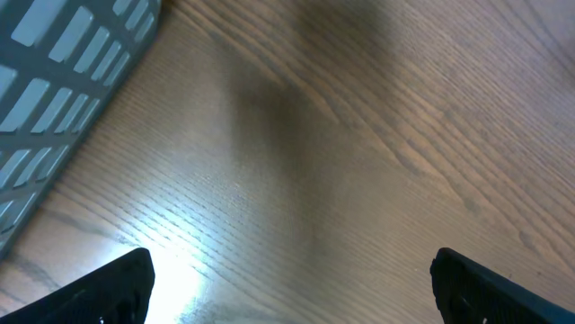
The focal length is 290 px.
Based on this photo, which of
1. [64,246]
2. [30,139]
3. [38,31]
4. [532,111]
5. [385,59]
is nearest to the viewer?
[38,31]

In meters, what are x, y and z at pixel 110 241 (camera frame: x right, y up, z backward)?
(-0.150, -0.066, -0.241)

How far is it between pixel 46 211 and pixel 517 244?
462 millimetres

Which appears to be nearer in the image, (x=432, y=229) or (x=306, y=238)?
(x=306, y=238)

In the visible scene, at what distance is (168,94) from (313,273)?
0.208 meters

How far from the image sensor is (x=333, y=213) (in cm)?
27.9

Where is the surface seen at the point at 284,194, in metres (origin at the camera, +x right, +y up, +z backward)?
(-0.005, -0.030, -0.269)

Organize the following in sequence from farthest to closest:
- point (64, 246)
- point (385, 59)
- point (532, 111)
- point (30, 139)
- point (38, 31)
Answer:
point (532, 111) > point (385, 59) > point (64, 246) > point (30, 139) > point (38, 31)

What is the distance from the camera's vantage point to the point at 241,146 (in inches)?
10.25

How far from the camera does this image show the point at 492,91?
1.021 feet

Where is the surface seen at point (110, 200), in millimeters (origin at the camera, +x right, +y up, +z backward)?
(-148, -31, -241)

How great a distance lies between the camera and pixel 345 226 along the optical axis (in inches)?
11.08

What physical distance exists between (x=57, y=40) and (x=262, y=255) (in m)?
0.211

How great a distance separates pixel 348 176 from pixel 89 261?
0.773 ft

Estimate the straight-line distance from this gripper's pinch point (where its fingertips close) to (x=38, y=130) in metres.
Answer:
0.173

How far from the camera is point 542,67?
323mm

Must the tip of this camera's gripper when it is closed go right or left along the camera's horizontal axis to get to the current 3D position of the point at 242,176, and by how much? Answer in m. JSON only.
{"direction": "left", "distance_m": 0.041}

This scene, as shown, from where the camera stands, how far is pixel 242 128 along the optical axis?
0.854 feet

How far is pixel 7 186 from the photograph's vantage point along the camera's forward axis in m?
0.175

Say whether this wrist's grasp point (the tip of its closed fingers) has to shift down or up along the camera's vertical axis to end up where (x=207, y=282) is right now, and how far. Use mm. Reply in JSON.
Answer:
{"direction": "down", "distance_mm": 72}

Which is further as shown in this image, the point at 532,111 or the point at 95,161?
the point at 532,111

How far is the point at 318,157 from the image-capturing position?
0.901 feet

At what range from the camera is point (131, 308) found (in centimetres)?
8.7

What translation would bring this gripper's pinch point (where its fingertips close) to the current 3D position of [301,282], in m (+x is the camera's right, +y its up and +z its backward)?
(0.012, -0.079, -0.179)

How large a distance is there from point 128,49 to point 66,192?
4.92 inches

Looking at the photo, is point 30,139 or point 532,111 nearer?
point 30,139

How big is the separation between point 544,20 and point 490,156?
0.545 feet
